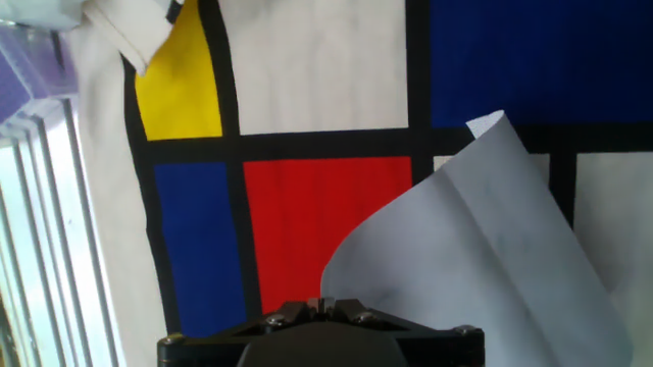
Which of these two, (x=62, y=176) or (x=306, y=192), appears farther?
(x=62, y=176)

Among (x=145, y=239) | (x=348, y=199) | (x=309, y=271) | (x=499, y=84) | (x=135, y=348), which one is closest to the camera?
(x=499, y=84)

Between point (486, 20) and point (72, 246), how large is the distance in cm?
49.8

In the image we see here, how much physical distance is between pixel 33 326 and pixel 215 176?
0.340 m

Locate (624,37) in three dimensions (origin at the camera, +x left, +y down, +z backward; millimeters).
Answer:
(-230, -111, -360)

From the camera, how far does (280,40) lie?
423mm

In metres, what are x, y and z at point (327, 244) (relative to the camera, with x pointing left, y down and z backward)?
(0.003, 0.066, -0.463)

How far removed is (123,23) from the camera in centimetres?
42.5

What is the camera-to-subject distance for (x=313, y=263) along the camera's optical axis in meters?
0.472

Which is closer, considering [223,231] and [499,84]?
[499,84]

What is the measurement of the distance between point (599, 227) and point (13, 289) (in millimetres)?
658

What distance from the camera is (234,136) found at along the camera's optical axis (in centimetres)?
45.6

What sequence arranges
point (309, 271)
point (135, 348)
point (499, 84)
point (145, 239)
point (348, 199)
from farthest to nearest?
point (135, 348) > point (145, 239) > point (309, 271) > point (348, 199) > point (499, 84)

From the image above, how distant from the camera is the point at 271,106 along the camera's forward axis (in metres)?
0.440

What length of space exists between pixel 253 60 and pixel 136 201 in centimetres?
20.5

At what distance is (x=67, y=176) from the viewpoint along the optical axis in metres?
0.514

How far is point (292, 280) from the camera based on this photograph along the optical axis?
18.99 inches

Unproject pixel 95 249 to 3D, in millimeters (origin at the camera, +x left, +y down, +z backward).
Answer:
(268, 80, -530)

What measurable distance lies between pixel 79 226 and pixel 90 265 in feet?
0.157

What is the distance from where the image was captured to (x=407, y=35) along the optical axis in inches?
15.60

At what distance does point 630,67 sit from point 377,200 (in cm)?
23.2

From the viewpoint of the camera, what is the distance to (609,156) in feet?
1.259

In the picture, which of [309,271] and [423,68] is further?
[309,271]
